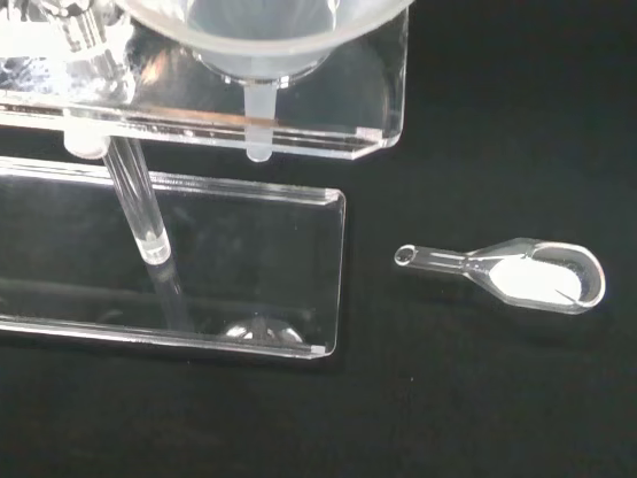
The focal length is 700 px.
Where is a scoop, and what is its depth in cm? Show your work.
Pixel: (523, 272)
Edge pixels: (395, 254), (605, 284)
Size in pixels = sqrt((605 - 395)^2 + (284 - 254)^2) = 212 px
Physical size: about 10.6 cm
Distance = focal length * physical size / size in pixels = 700 * 10.6 / 212 = 35.0 cm
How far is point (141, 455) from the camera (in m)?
0.337
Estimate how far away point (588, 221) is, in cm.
38.9
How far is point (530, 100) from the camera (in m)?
0.417
